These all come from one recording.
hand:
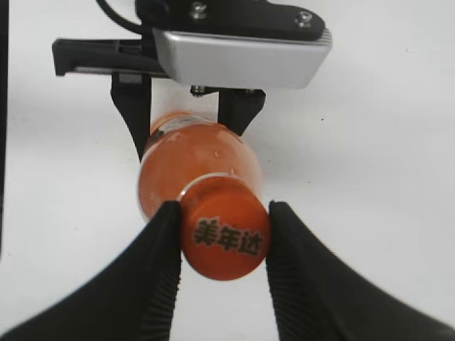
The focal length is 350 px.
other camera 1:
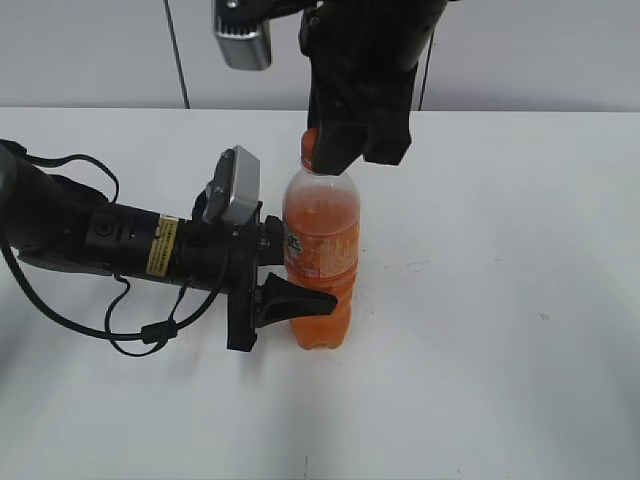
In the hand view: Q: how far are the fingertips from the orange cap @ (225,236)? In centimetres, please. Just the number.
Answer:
1.7
